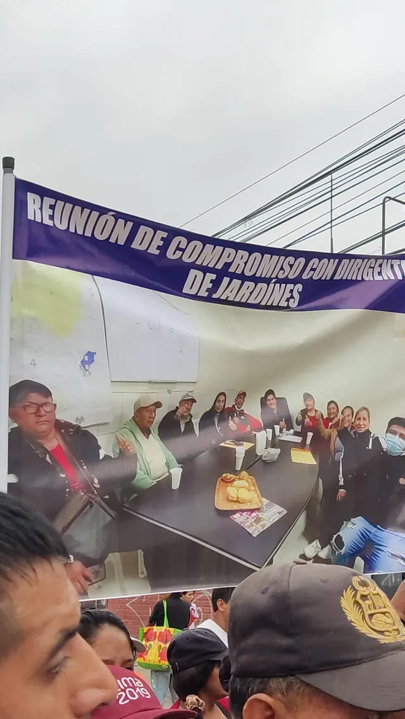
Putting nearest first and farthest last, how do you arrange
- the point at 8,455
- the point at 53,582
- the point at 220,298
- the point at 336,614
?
1. the point at 53,582
2. the point at 336,614
3. the point at 8,455
4. the point at 220,298

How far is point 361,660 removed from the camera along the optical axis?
1.14 metres

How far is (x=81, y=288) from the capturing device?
7.79 feet

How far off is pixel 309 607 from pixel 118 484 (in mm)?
1248

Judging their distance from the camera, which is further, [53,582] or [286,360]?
[286,360]

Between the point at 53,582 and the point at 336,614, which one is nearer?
the point at 53,582

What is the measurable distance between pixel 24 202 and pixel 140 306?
52cm

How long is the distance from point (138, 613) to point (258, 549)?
7.99m

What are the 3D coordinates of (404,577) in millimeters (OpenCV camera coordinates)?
(860, 929, 3029)

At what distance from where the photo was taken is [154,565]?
2334mm

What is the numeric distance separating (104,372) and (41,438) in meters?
0.30

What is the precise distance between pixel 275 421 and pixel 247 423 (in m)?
0.12

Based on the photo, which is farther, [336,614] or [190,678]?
[190,678]

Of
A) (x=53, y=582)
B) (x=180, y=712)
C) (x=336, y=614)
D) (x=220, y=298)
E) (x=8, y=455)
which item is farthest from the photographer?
(x=220, y=298)

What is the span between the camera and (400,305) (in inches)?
116

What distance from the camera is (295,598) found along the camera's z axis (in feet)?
3.82

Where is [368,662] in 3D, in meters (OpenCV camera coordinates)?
(0.27, 0.49, 1.14)

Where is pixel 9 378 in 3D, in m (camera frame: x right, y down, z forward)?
(-0.59, 0.06, 2.17)

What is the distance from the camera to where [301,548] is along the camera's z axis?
2570 millimetres

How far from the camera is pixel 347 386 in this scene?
2824 millimetres

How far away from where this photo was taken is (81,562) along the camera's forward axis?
2.21 meters

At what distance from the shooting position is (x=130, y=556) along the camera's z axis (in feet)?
7.55

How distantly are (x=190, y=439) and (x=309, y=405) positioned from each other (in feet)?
1.76
